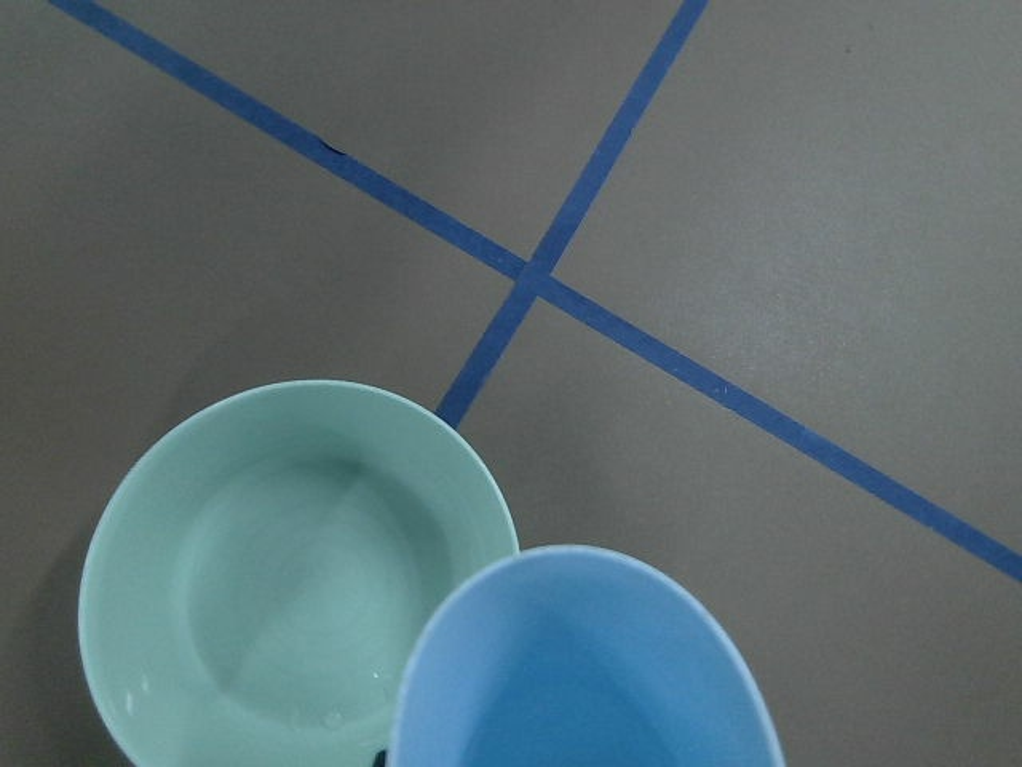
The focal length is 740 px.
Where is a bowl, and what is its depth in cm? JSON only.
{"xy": [569, 655], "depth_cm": 15.0}
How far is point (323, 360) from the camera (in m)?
0.27
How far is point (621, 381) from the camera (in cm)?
28.6
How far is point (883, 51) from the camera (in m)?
0.35
